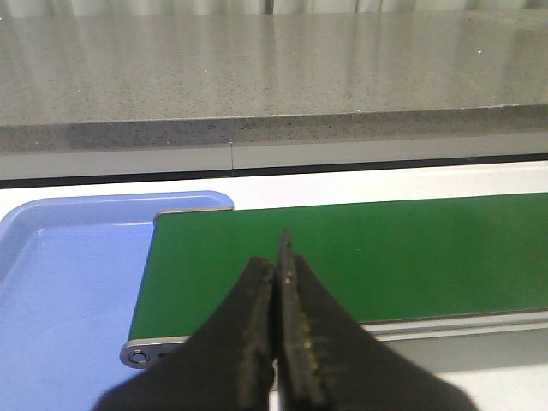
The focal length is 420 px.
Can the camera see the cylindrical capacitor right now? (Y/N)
N
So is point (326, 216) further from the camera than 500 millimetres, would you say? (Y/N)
N
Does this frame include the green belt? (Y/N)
Y
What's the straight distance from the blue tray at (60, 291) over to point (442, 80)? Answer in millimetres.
Around 600 millimetres
